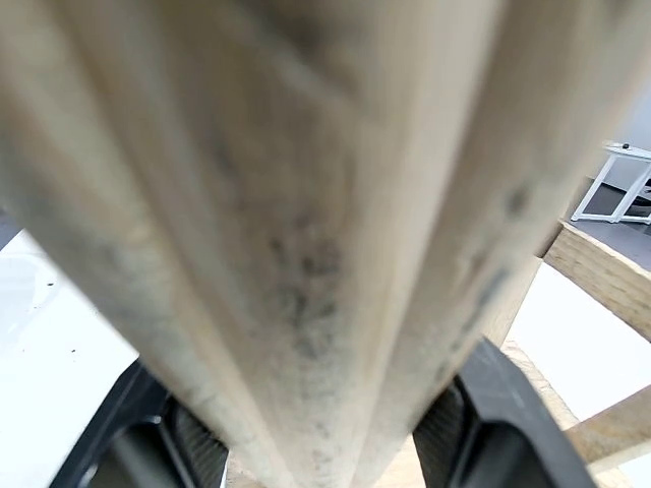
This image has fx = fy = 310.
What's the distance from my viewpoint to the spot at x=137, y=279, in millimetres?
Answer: 43mm
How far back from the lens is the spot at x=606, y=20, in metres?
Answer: 0.030m
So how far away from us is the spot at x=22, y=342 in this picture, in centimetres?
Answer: 23.1cm
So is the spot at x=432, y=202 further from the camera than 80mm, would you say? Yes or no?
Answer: no
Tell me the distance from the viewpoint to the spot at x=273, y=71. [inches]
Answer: 1.2in
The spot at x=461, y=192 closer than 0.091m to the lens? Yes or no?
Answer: yes
